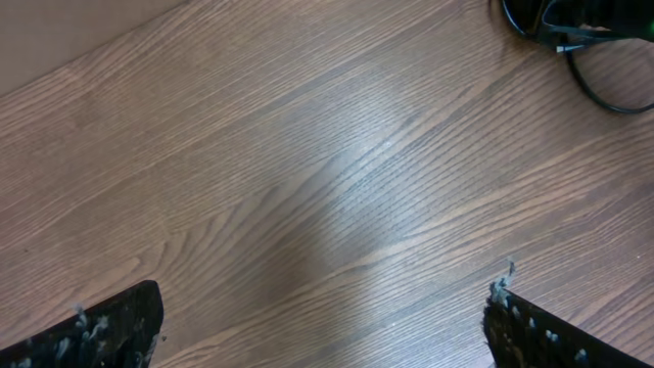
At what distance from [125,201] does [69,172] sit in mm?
80

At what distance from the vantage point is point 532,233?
0.379 m

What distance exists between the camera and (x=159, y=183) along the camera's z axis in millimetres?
397

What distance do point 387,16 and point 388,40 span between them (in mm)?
29

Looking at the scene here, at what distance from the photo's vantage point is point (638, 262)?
37.3 centimetres

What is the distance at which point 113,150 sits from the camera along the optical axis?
401 millimetres

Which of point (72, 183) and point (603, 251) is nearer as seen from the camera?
point (603, 251)

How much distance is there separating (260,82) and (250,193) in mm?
134

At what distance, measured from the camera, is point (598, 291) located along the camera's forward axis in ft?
1.225

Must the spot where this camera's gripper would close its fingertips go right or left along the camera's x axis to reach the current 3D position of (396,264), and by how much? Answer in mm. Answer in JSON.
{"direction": "right", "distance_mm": 80}

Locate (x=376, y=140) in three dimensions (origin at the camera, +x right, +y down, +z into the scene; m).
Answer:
(0.057, -0.052, 0.391)

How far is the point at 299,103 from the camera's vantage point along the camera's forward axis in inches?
15.61

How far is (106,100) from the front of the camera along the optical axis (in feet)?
1.329

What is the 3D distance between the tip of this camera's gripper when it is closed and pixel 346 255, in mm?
295

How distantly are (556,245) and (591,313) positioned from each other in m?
0.084

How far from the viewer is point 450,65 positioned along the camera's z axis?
1.287ft

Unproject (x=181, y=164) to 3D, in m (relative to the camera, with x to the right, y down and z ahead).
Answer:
(-0.176, -0.025, 0.398)

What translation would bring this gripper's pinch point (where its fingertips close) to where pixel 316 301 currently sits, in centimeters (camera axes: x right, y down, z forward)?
(-1.3, 10.1, 28.8)

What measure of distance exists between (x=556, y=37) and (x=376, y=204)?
26.8cm

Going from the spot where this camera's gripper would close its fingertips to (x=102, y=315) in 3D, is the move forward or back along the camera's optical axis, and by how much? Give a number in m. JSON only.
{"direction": "back", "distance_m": 0.024}

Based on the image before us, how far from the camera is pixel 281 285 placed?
38.6 cm

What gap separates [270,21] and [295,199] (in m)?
0.219

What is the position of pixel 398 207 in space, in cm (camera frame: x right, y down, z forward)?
(8.1, 2.6, 38.6)
